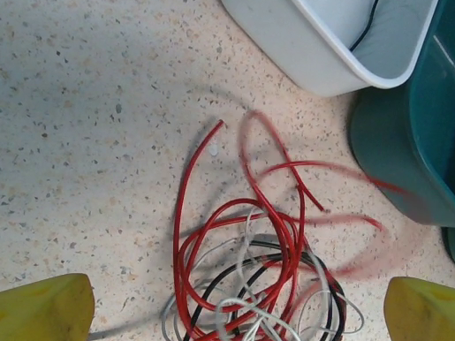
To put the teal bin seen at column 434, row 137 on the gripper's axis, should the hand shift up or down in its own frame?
down
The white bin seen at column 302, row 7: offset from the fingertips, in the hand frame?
right by 3.5 cm, up by 6.6 cm, forward by 14.7 cm
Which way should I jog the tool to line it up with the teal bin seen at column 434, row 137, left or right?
right
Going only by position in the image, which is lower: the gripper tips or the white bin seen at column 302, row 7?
the gripper tips
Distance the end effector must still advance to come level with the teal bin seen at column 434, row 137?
about 27.8 cm
